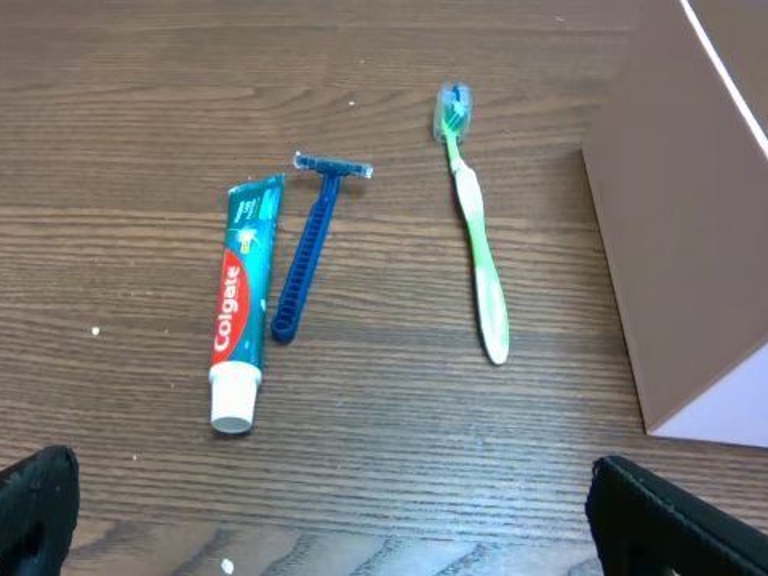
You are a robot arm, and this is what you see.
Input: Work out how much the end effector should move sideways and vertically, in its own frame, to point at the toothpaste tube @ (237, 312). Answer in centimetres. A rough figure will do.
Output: The sideways and vertical offset from the gripper's axis to the toothpaste tube @ (237, 312) is 4 cm left and 3 cm down.
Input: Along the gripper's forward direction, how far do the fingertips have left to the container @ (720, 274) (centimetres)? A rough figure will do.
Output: I'd say 9 cm.
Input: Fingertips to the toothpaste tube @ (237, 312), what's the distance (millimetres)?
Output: The fingertips are 132 mm from the toothpaste tube @ (237, 312).
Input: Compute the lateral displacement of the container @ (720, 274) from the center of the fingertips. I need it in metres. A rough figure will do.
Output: My estimate is 0.13 m right.
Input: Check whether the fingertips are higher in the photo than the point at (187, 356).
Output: No.
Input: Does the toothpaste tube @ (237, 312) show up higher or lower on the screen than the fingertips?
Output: The toothpaste tube @ (237, 312) is higher in the image.
